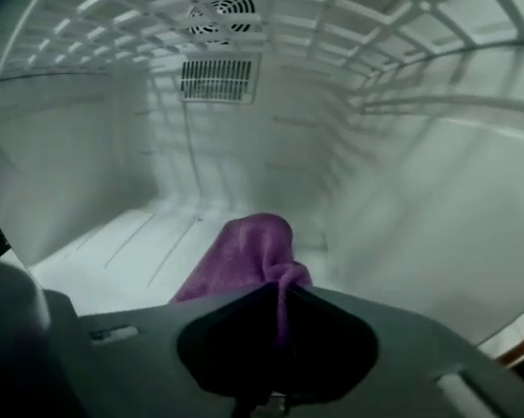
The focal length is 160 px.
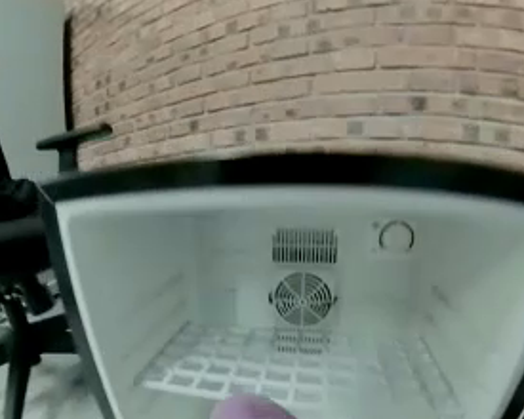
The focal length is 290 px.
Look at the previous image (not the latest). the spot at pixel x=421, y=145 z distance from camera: 63 mm
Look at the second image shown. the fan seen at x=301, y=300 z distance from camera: 387 mm
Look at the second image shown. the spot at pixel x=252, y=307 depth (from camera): 416 mm
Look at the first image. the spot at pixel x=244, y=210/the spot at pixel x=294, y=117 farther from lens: The spot at pixel x=244, y=210
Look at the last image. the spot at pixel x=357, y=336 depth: 379 mm
